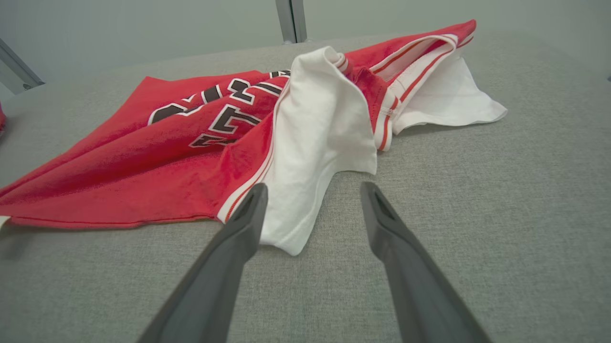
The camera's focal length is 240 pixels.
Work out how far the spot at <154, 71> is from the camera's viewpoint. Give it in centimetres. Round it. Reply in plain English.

The spot at <154, 71> sits about 38 centimeters away.

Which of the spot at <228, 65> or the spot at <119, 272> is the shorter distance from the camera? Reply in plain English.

The nearer one is the spot at <119, 272>.

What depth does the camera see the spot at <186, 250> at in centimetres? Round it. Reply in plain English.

Its depth is about 18 centimeters.

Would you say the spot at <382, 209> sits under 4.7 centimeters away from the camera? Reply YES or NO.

NO

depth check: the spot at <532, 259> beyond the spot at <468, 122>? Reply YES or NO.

NO

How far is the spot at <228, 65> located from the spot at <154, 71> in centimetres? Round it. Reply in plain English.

Around 14 centimeters, point to point.

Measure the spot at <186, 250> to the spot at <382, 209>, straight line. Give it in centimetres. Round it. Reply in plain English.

I get 15 centimeters.

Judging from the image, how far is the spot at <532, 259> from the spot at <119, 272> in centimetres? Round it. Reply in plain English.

Straight line: 29 centimeters.

